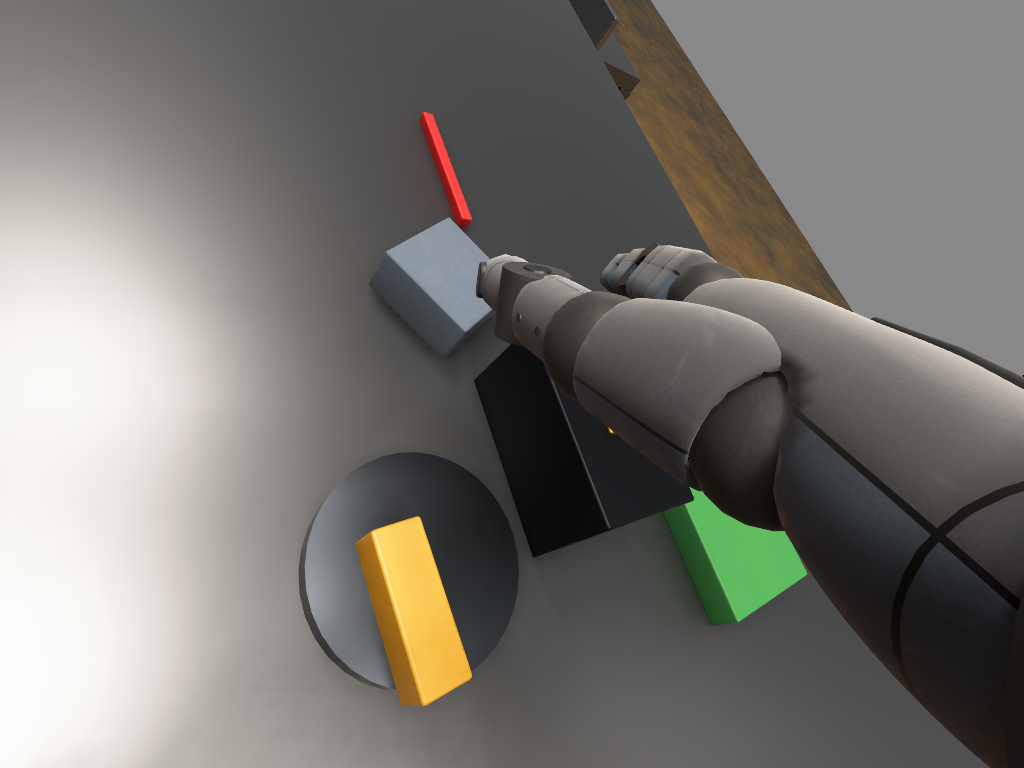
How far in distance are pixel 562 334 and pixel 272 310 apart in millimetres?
287

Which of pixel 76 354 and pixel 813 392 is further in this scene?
pixel 76 354

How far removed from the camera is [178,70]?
0.376 metres

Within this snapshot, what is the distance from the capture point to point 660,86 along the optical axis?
406.5 cm

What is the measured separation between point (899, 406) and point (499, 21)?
884 mm

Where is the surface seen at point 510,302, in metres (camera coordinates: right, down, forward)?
(0.000, -0.020, 0.120)

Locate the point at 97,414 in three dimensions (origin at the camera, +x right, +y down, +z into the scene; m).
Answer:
(-0.206, 0.015, 0.248)

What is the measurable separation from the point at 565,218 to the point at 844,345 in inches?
21.78

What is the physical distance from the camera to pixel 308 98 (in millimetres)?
440

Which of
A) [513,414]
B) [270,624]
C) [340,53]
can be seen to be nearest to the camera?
[270,624]

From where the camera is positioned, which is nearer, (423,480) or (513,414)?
(423,480)

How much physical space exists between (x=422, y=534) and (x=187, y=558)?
0.367 ft

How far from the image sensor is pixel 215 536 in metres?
0.251

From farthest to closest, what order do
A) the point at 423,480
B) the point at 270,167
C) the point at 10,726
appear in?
the point at 270,167, the point at 423,480, the point at 10,726

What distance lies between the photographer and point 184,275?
1.002ft

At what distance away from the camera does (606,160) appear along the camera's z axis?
2.369 feet

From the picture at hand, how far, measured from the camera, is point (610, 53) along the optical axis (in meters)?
1.326

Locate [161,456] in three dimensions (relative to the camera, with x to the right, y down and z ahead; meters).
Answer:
(-0.179, 0.037, 0.255)

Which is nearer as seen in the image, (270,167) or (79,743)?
(79,743)

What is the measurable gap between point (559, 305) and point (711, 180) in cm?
410.7

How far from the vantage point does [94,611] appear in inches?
8.47

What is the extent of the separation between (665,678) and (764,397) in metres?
0.368

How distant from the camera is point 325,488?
292 mm
